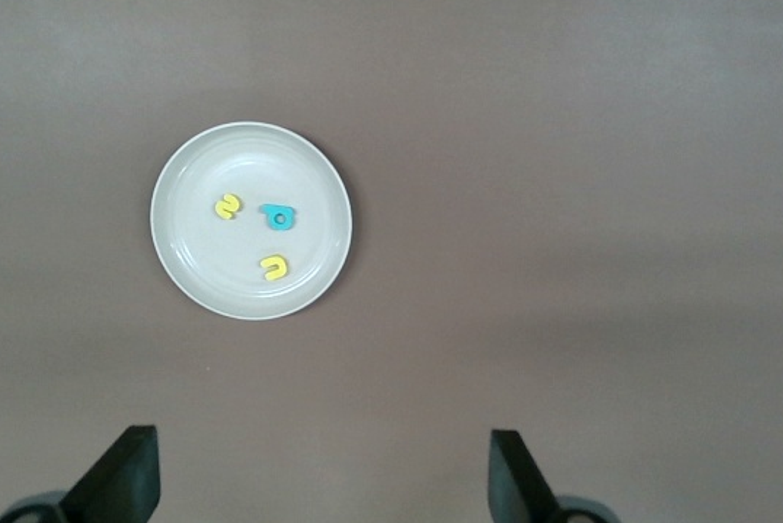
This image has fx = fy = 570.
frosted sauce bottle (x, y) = frosted sauce bottle not visible
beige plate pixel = (188,248)
